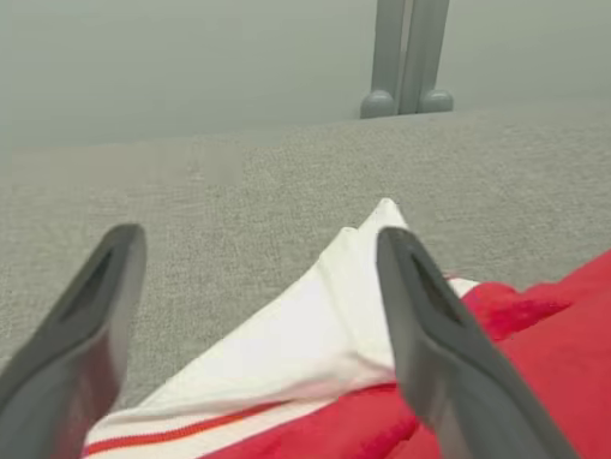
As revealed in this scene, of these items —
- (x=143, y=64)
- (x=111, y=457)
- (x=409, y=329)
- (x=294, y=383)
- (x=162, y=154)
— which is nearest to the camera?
(x=409, y=329)

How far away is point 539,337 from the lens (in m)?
0.19

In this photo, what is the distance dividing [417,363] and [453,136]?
311 millimetres

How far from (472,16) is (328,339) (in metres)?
0.55

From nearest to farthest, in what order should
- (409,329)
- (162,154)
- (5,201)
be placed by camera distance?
1. (409,329)
2. (5,201)
3. (162,154)

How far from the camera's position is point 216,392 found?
20.3 centimetres

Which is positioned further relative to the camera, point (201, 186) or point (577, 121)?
point (577, 121)

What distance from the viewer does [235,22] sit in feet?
2.04

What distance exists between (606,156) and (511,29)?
1.247 ft

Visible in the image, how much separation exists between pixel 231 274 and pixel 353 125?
0.18 meters

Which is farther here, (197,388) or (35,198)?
(35,198)

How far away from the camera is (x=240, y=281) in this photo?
0.26 metres

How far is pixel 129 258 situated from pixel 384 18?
0.62 metres

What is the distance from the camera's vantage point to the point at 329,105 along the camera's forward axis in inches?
27.78

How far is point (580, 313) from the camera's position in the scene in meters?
0.20

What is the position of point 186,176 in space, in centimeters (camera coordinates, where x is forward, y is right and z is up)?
(33.5, -6.9, 3.1)

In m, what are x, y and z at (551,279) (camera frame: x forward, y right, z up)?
(0.264, 0.105, -0.021)

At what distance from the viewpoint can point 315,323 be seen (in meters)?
0.23

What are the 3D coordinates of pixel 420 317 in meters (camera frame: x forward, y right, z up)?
(0.091, 0.017, -0.013)

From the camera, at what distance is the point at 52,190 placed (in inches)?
12.74

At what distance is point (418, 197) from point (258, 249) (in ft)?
0.30

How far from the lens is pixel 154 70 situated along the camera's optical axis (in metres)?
0.64

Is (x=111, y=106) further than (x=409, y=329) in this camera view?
Yes
